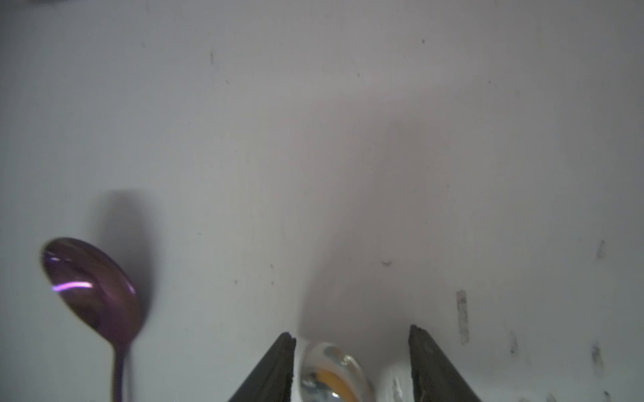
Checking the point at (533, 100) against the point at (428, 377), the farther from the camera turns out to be the point at (533, 100).
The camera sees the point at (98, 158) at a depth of 5 inches.
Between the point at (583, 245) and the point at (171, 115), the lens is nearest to the point at (583, 245).
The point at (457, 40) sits 4 inches from the camera.
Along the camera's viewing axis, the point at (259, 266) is 4 inches out.
